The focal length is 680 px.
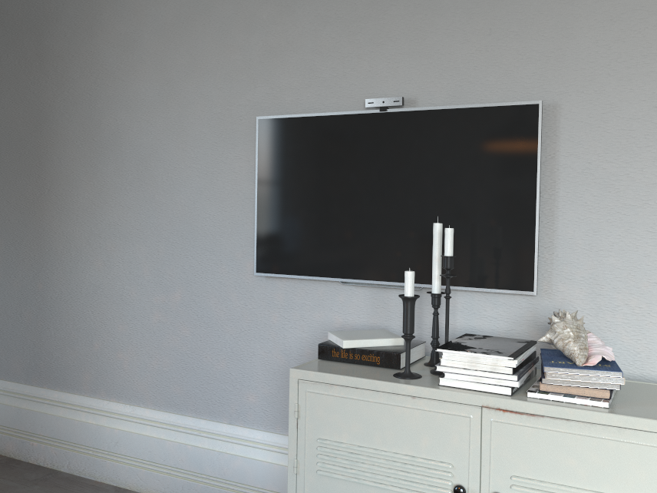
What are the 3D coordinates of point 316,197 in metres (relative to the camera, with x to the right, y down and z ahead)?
(-0.04, -0.18, 2.49)

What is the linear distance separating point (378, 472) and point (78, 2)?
8.01 ft

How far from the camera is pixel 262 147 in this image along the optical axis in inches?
102

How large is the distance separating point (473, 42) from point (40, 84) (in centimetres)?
208

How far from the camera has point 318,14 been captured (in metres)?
2.50

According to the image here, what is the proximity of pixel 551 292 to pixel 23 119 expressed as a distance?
2.55 metres

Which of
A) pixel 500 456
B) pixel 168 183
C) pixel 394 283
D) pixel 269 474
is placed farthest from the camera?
pixel 168 183

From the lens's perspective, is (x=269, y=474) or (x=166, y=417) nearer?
(x=269, y=474)

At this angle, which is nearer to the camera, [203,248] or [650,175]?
[650,175]

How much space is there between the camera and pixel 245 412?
272 centimetres

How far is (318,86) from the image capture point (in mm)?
2505

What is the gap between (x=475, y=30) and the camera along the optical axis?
2.22 m

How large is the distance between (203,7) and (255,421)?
1671 millimetres

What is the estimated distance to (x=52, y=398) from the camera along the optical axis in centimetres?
320

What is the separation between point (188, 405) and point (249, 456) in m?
0.36

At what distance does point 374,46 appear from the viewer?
94.3 inches

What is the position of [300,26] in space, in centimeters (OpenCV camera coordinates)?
(-10, -82, 253)

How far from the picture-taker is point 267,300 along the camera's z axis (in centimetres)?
265

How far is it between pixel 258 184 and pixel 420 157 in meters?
0.66

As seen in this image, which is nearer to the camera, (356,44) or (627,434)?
(627,434)

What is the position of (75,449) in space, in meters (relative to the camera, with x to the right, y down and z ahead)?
(-1.15, 0.92, 3.12)

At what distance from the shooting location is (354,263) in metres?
2.42

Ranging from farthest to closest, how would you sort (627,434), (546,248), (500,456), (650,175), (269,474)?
(269,474)
(546,248)
(650,175)
(500,456)
(627,434)
